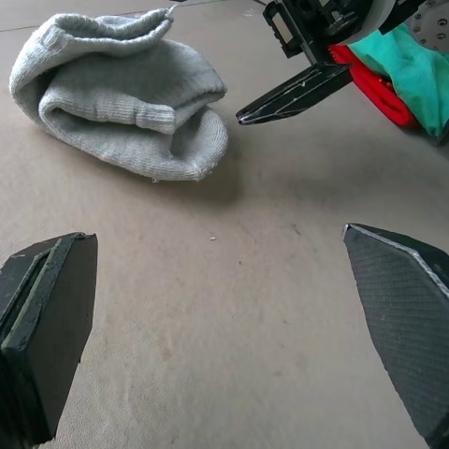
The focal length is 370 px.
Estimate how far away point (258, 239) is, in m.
0.21
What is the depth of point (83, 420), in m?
0.13
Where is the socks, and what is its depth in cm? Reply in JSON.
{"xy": [122, 94], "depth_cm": 19.5}
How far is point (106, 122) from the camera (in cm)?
20.0
